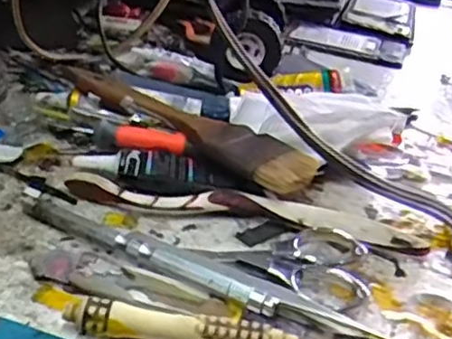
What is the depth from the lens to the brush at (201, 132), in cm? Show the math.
Edge pixels: (70, 68), (308, 187)
True size across the line of sight ≈ 15.7 cm
Apparent size = √((308 − 70)² + (187 − 68)²) = 266 px
Focal length ≈ 650 px
Depth = focal length × true size ÷ apparent size = 650 × 15.7 ÷ 266 = 38.4 cm
